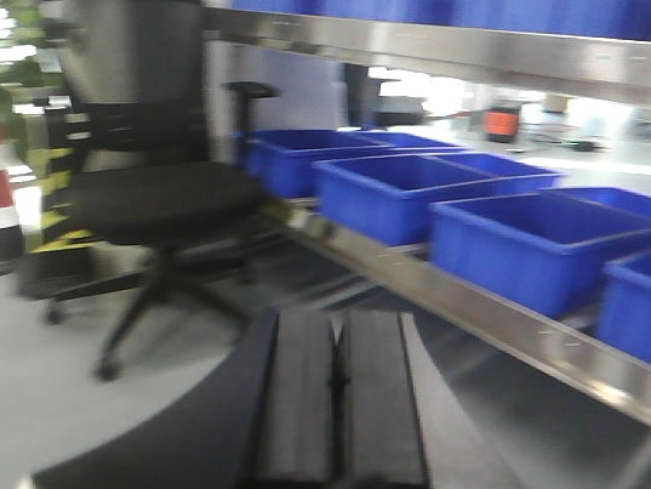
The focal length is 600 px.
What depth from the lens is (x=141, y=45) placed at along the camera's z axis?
197.8 centimetres

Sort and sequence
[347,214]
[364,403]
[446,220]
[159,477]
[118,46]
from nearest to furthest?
1. [159,477]
2. [364,403]
3. [446,220]
4. [347,214]
5. [118,46]

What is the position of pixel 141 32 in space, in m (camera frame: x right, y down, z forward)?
(-0.612, -0.706, 1.972)

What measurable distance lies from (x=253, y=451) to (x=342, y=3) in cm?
154.1

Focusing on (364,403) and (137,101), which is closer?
(364,403)

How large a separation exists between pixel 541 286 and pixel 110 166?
150.0cm

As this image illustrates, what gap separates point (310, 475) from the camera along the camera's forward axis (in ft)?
0.257

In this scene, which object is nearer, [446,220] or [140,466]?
[140,466]

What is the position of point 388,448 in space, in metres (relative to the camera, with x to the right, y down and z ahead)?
(0.008, 0.027, 0.081)

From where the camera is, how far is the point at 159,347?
195.2 centimetres

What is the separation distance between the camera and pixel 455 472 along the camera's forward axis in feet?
0.246

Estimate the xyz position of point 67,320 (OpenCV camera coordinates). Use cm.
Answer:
(-89.2, 26.3, 208.6)

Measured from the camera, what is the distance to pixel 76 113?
1.950 meters

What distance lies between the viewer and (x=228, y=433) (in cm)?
7.8

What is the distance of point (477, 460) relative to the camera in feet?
0.255

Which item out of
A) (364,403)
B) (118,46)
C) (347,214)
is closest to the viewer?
(364,403)

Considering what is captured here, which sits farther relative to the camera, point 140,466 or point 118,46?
point 118,46

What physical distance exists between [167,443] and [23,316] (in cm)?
220.7

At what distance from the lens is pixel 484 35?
99.5cm

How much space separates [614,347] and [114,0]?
5.724 ft

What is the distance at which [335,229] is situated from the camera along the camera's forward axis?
5.582 ft

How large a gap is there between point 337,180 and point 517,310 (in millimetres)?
532

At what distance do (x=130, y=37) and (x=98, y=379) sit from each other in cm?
109.3
